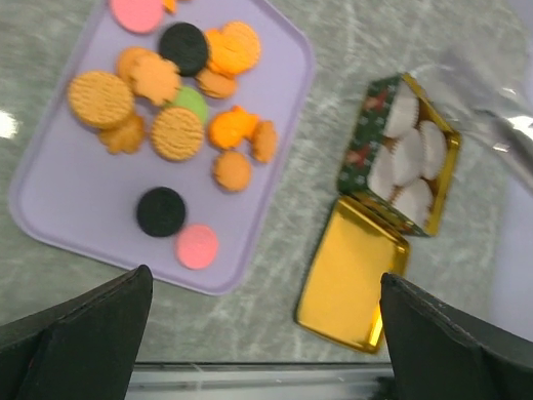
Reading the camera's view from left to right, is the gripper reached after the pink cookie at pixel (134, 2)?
Yes.
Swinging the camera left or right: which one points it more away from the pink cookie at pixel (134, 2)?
Right.
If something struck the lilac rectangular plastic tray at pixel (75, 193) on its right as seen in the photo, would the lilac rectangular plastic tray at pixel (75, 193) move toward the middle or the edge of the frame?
The edge.
